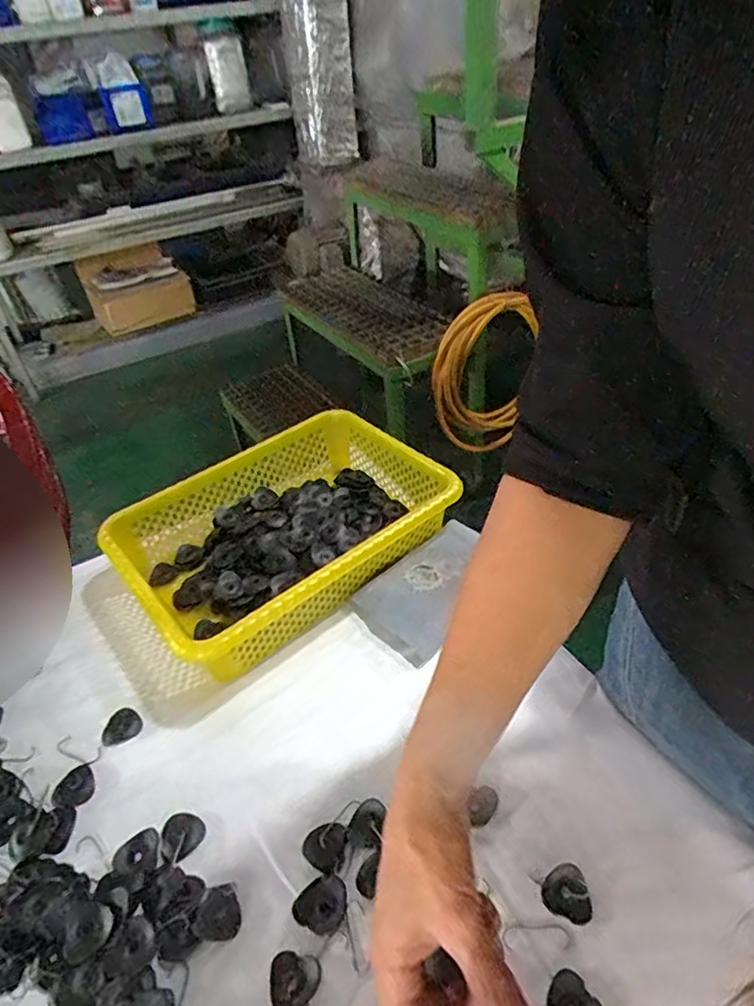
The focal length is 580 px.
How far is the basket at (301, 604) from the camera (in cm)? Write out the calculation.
Opposite edges: (174, 655), (449, 468)
Physical size ~ 39.1 cm
Size in pixels = sqrt((449 - 174)**2 + (655 - 468)**2) = 333 px
Distance from the camera = focal length * physical size / size in pixels = 580 * 39.1 / 333 = 68.1 cm
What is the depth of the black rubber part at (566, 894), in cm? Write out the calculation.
Opposite edges: (571, 863), (571, 923)
Physical size ~ 4.4 cm
Size in pixels = 923 - 863 = 60 px
Distance from the camera = focal length * physical size / size in pixels = 580 * 4.4 / 60 = 42.5 cm
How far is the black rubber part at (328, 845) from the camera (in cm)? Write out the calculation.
Opposite edges: (327, 822), (327, 875)
Physical size ~ 4.1 cm
Size in pixels = 875 - 822 = 53 px
Distance from the camera = focal length * physical size / size in pixels = 580 * 4.1 / 53 = 44.9 cm
